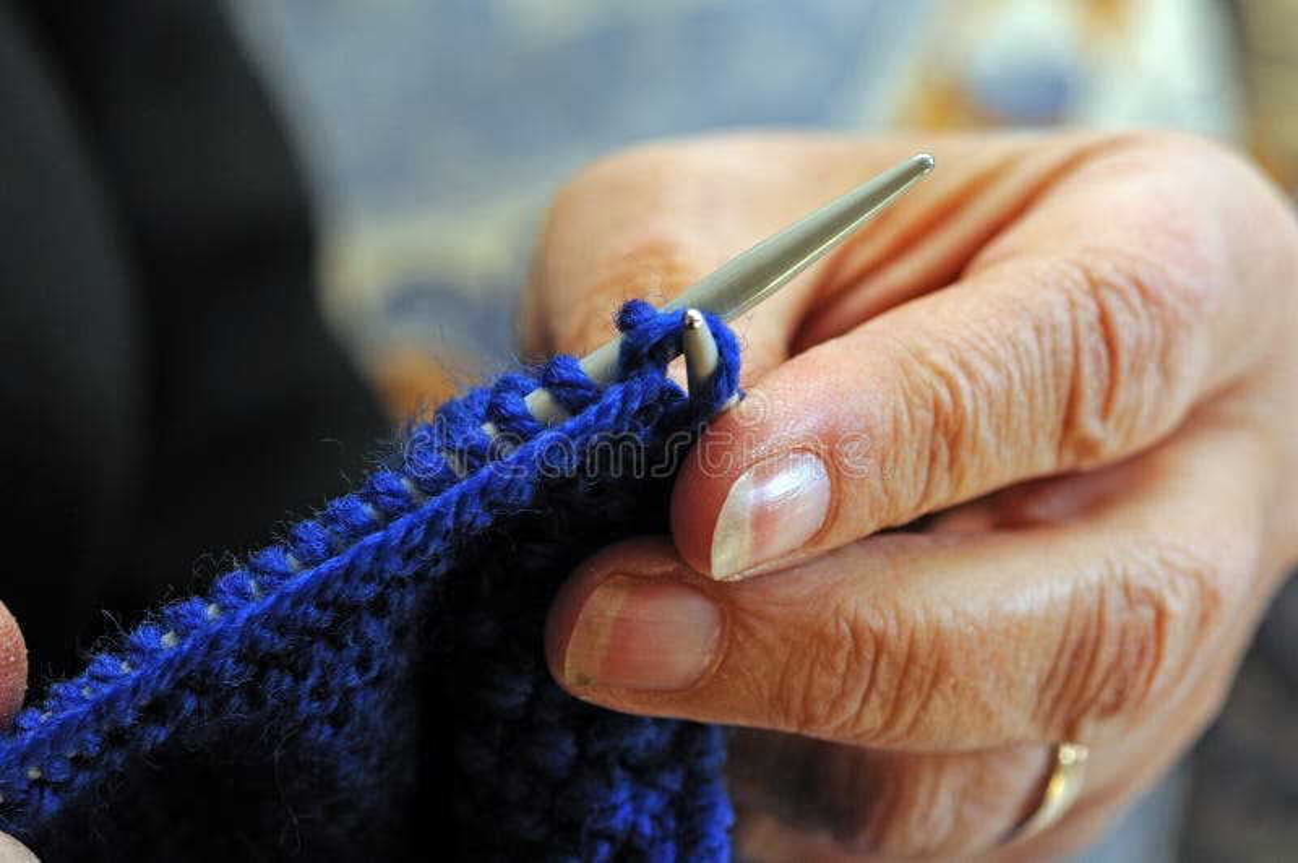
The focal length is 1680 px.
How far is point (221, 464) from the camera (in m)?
0.243
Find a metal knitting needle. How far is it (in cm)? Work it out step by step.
Position in the image: (753, 276)
Opposite edges: (539, 419), (932, 156)
Size in the image = √((932 − 539)² + (419 − 156)²) = 473 px
True size ≈ 3.9 cm
Distance from the camera = focal length × true size ÷ size in the image = 1680 × 3.9 ÷ 473 = 13.9 cm
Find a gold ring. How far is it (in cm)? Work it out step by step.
Position in the image: (1057, 790)
Opposite edges: (1018, 841), (1083, 747)
Size in the image = √((1083 − 1018)² + (841 − 747)²) = 114 px
True size ≈ 1.2 cm
Distance from the camera = focal length × true size ÷ size in the image = 1680 × 1.2 ÷ 114 = 17.7 cm
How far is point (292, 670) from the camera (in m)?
0.138
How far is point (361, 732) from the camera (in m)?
0.147
